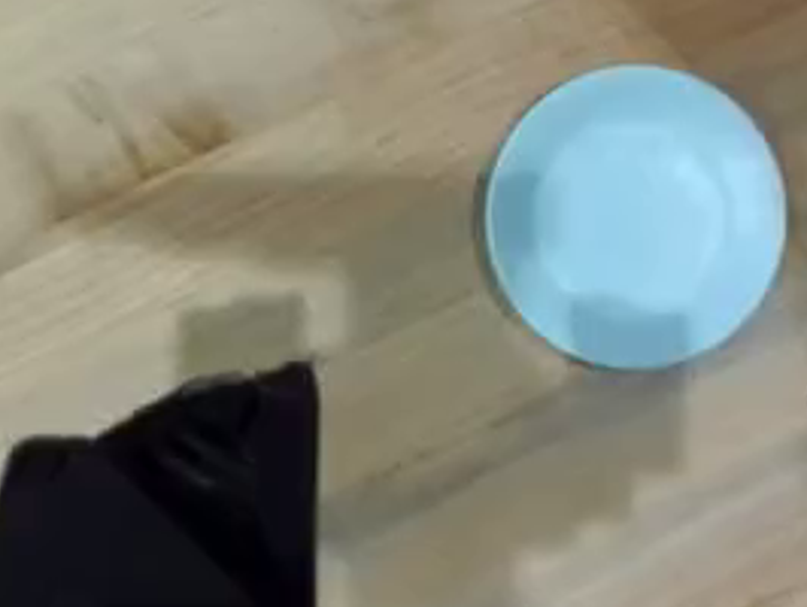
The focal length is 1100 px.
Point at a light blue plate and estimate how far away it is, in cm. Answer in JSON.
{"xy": [632, 220], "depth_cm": 42.2}
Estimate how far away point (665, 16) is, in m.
0.43
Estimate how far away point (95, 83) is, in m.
0.41
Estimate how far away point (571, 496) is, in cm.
42.8
